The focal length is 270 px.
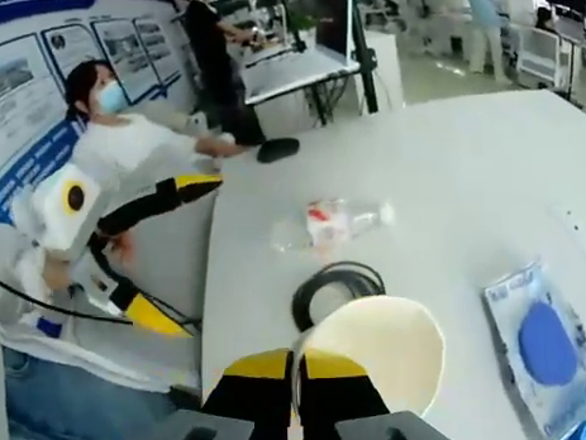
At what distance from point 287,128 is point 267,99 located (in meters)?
1.544

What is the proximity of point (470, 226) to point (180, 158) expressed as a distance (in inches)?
21.73

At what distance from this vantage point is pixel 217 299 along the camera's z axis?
0.364 m

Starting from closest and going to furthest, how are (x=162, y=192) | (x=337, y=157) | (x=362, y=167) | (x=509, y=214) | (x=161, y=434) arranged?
(x=161, y=434) → (x=162, y=192) → (x=509, y=214) → (x=362, y=167) → (x=337, y=157)

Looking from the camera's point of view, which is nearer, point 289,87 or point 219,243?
point 219,243

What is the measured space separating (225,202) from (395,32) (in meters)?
5.006

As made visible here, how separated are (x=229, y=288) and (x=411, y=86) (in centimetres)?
315.7

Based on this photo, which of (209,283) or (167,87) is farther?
(167,87)

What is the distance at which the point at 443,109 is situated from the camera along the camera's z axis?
1.896 feet

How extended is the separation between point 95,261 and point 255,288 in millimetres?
220

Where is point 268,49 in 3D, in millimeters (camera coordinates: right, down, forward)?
(-151, -1112, 1490)

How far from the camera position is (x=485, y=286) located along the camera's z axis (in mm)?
258

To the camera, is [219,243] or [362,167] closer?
[219,243]

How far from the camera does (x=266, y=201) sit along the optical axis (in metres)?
0.491

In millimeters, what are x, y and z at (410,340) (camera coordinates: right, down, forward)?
(56, 57, 109)

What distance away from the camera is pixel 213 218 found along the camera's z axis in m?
0.530

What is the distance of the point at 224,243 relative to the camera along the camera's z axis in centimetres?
44.3

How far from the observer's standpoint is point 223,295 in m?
0.366

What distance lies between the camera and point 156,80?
9.486 ft

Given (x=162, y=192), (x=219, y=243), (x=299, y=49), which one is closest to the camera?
(x=162, y=192)

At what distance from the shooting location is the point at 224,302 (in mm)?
355

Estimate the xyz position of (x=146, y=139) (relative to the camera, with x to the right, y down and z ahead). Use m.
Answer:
(-0.542, -0.303, 0.857)

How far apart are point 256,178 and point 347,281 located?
32.2 centimetres
